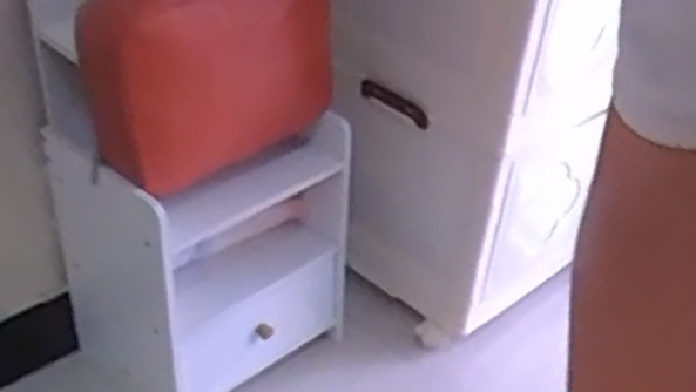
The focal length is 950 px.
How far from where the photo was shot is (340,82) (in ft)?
4.479

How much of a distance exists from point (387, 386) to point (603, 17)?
0.702m

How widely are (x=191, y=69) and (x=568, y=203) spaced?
2.054 feet

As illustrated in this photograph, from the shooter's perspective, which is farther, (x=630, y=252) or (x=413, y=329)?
(x=413, y=329)

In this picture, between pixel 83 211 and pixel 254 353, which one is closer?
pixel 83 211

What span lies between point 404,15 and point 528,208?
1.113 feet

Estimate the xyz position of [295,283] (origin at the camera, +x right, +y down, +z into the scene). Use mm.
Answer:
(-76, 128, 1372)

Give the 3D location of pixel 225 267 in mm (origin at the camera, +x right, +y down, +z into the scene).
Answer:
(-171, 101, 1332)

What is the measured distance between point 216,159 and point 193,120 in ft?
0.323

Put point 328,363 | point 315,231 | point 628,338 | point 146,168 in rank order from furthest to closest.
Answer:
point 328,363 → point 315,231 → point 146,168 → point 628,338

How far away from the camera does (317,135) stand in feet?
4.388

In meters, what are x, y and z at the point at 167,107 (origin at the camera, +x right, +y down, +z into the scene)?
(-0.221, -0.107, 1.180)

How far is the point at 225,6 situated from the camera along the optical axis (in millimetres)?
1154

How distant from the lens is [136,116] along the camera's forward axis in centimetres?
115.2

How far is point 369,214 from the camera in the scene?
1407 millimetres

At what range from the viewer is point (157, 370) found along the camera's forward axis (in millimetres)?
1327

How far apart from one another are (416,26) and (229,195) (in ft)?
1.141

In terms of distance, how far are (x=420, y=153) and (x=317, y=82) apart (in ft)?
0.610

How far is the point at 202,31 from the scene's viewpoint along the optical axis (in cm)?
115.0

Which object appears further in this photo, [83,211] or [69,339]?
[69,339]

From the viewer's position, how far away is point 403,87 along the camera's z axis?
1.356 metres

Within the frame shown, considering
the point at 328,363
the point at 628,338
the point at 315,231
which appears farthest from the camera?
the point at 328,363

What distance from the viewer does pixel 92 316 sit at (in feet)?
4.445
